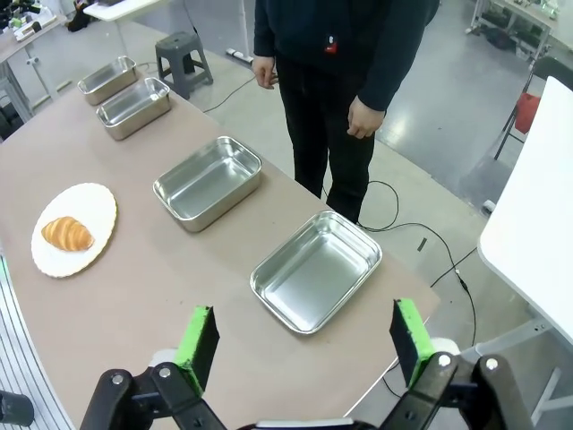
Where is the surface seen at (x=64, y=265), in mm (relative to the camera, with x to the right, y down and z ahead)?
(-427, 85, 517)

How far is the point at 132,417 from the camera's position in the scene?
79mm

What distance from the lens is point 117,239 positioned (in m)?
0.558

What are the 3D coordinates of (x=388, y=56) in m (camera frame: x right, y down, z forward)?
(0.222, -0.361, 0.626)

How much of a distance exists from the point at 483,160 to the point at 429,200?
0.607 meters

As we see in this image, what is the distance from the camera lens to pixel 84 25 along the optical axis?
11.043 feet

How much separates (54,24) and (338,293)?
8.099 feet

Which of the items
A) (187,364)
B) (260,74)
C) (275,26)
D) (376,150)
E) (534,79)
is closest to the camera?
(187,364)

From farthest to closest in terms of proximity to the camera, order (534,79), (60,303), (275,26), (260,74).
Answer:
(534,79) → (260,74) → (275,26) → (60,303)

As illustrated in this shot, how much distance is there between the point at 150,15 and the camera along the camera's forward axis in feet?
10.862

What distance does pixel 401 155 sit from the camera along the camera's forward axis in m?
1.867

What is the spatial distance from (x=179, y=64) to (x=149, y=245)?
186.9cm

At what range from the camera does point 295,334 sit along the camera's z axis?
46.5 cm

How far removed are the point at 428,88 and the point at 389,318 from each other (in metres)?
2.372

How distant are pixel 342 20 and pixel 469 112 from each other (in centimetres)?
202.5

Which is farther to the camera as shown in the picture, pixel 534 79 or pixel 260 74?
pixel 534 79

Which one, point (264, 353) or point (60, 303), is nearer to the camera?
point (264, 353)

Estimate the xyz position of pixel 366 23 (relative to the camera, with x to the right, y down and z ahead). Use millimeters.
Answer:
(170, -423, 591)

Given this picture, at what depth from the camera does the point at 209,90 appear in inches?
89.60

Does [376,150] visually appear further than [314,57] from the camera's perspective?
Yes

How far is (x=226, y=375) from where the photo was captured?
43.0 cm

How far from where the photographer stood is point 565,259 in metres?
0.511

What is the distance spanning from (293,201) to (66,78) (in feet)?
11.057
